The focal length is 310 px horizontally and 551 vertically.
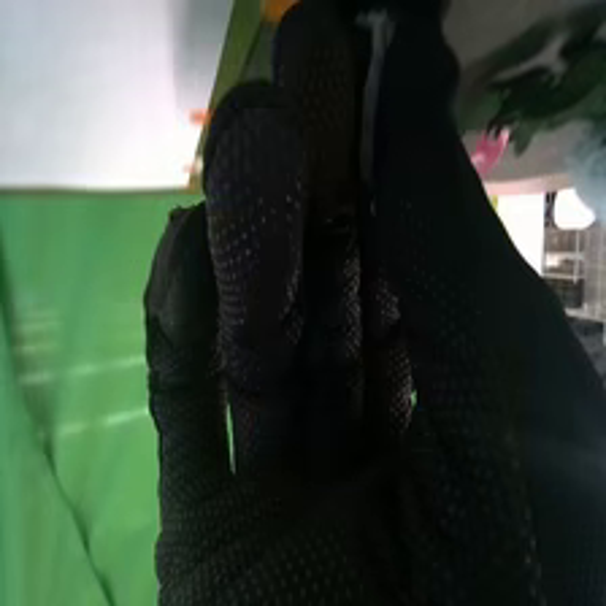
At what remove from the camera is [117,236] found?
42.05 inches

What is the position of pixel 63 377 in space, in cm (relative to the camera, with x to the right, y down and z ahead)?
(-82.4, 14.7, 103.0)

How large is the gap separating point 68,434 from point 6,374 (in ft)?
0.658

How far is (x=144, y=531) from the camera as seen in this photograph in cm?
117.9

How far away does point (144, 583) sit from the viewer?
1.191 meters

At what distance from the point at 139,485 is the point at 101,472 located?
13.0 cm

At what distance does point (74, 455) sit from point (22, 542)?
194mm

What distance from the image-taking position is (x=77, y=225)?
1022 mm

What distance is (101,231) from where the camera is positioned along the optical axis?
1049 mm

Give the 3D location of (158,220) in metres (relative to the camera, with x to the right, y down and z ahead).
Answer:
(-0.539, -0.165, 1.111)

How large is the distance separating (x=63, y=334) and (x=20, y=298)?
0.130 metres

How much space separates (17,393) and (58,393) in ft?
0.335

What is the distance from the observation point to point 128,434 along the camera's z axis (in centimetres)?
112.5

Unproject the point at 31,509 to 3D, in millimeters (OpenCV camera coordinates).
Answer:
(-906, 388, 1001)

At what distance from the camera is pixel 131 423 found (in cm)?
112.7

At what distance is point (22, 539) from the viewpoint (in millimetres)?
994

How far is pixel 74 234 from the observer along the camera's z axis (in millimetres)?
1020

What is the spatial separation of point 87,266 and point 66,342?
16.0cm
